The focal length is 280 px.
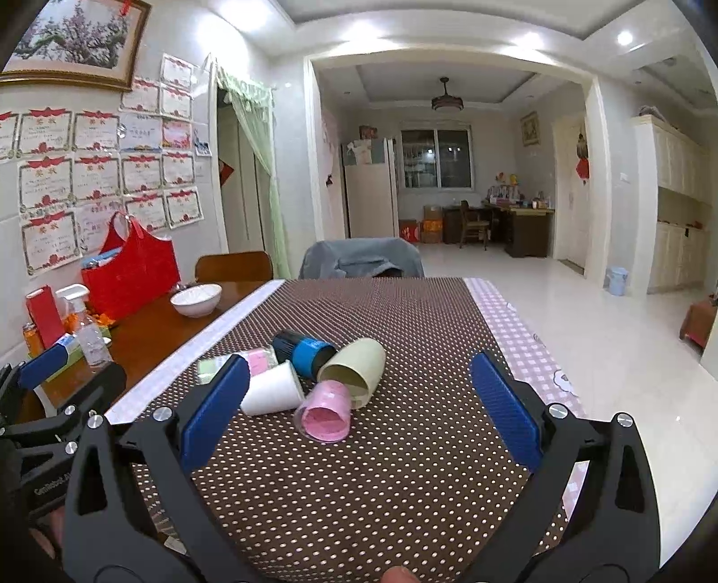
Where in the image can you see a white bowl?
[196, 300]

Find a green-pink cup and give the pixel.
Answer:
(251, 361)

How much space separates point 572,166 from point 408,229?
9.834 ft

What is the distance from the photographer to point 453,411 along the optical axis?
33.3cm

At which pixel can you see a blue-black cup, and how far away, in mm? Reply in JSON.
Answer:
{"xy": [305, 350], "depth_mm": 412}

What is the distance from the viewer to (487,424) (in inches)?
11.78

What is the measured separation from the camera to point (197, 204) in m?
1.365

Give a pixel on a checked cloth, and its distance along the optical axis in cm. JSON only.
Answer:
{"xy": [525, 350], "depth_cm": 44.4}

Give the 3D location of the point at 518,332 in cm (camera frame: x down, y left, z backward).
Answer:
(11.4, -33.0, -50.3)

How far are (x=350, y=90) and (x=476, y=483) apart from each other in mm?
4310

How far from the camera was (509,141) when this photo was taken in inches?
163.48

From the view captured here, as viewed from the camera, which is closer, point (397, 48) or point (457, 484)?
point (457, 484)

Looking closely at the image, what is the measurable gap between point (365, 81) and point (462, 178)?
98.10 inches

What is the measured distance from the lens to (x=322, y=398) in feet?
1.028

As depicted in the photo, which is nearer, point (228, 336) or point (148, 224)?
point (228, 336)

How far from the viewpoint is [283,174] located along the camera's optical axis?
7.819ft

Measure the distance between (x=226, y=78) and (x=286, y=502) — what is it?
2.204m

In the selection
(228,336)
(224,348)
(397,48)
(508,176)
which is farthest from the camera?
(508,176)

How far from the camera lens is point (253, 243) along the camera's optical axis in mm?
2487

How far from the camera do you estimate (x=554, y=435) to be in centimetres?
5.3

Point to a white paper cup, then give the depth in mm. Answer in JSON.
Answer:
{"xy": [272, 390], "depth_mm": 337}

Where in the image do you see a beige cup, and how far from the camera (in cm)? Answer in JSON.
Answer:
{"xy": [355, 375], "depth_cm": 37.2}

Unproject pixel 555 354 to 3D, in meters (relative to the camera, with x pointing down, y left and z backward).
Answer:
(0.497, -1.274, -1.423)
